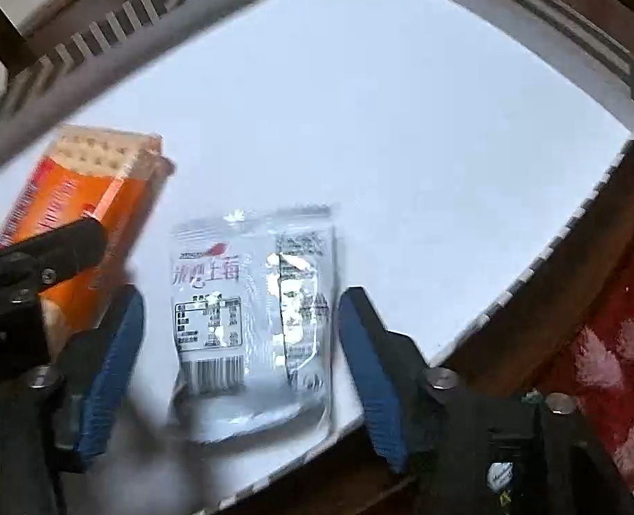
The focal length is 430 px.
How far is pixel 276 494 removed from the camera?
0.133 metres

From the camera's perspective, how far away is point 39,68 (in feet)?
0.569

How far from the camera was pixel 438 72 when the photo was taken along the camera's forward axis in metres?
0.189

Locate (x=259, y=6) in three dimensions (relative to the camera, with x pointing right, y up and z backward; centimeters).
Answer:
(-2.9, 14.6, -21.8)

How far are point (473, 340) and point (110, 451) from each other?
0.137m

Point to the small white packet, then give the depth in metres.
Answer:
(255,318), 0.136 metres

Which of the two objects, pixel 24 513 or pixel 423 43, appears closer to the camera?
pixel 24 513

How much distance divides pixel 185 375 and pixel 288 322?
0.038 metres

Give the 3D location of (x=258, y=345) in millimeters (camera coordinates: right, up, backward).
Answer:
(-18, -28, -132)

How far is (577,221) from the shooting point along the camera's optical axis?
154 mm

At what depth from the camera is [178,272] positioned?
0.145 meters

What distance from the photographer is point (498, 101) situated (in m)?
0.179

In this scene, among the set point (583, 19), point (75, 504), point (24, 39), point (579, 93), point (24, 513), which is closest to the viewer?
point (24, 513)

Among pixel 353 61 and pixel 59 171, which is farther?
pixel 353 61

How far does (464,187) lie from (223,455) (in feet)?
0.443

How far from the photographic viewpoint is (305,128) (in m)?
0.183

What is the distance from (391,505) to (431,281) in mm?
88

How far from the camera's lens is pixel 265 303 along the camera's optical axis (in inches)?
5.42
